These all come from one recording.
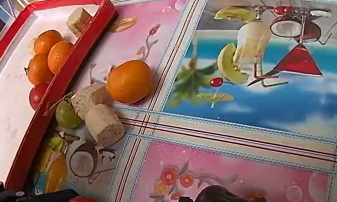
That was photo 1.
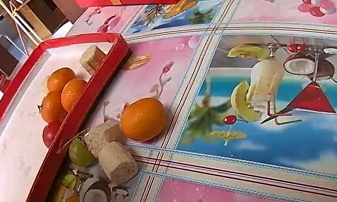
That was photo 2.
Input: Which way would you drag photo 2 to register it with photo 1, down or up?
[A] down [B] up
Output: B
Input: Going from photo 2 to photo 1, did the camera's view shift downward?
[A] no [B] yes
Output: B
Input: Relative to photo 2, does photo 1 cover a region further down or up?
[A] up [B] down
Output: B
